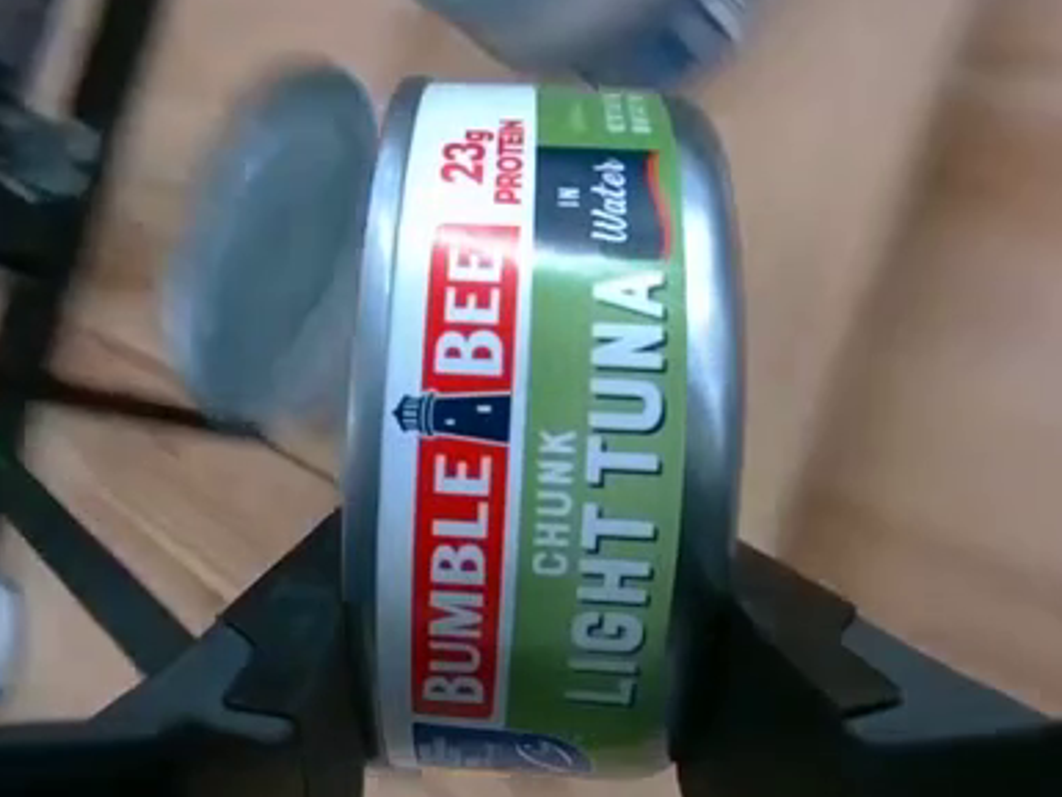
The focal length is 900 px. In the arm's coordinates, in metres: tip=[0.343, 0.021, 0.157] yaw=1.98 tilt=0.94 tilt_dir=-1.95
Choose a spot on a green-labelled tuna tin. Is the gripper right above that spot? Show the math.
Green-labelled tuna tin: at (547, 420)
Going straight down, the gripper lands at: (939, 587)
Error right in the image ≈ 0.024 m (as if seen from straight overhead; perspective puts the point's pixel left of the landing spot)
Error up in the image ≈ 0.008 m
Image right, in the arm's axes = (cos(yaw), sin(yaw)) = (cos(1.98), sin(1.98)) = (-0.398, 0.917)
Image up, in the arm's axes = (-sin(yaw), cos(yaw)) = (-0.917, -0.398)
Move = error right × image right + error up × image up = 0.024 × (-0.398, 0.917) + 0.008 × (-0.917, -0.398) = (-0.017, 0.019) m
Goal = tip + move = (0.343, 0.021) + (-0.017, 0.019) = (0.326, 0.040) m
Distance to move = √((-0.017)² + 0.019²) = 0.025 m
Lined up (within 0.02 m)? 0.025 ≥ 0.02, so no
